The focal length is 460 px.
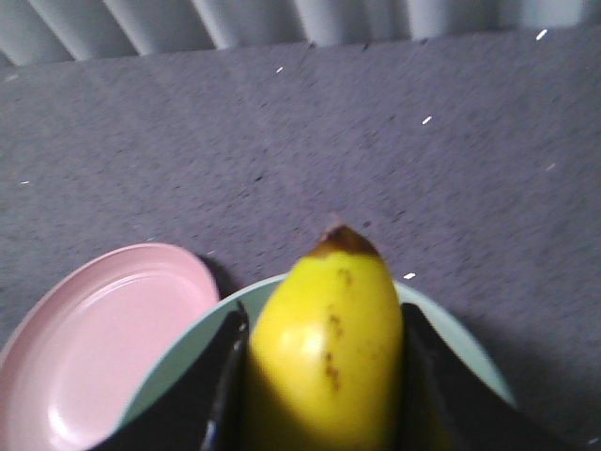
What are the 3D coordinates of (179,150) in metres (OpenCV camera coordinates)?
(-0.140, -0.073, 0.517)

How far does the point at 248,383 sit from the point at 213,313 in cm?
17.7

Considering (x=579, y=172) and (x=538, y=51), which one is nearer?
(x=579, y=172)

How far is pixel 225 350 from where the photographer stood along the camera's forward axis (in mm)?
85

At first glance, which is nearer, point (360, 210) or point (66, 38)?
point (360, 210)

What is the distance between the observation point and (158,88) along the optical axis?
61.4 cm

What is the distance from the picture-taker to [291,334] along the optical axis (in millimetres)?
86

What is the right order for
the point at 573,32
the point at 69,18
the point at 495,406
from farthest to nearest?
the point at 69,18, the point at 573,32, the point at 495,406

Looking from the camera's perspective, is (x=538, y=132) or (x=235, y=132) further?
(x=235, y=132)

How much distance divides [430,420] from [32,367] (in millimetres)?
408

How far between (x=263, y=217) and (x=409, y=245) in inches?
5.33

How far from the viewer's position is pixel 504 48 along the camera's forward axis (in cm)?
44.9

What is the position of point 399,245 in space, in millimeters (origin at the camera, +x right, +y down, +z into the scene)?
(74, 23, 357)

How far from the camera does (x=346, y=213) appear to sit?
0.390 metres

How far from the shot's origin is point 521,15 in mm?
459

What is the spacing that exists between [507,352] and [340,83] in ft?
1.057

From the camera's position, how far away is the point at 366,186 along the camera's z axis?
40.1 cm

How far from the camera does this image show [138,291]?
402mm

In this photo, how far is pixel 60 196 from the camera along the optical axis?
537 mm

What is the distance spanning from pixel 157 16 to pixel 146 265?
38.5 cm

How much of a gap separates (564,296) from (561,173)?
103mm

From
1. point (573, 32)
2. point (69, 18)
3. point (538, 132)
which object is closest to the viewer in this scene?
point (538, 132)

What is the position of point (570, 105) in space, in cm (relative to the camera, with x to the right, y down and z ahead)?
(22.0, -9.1, 38.4)
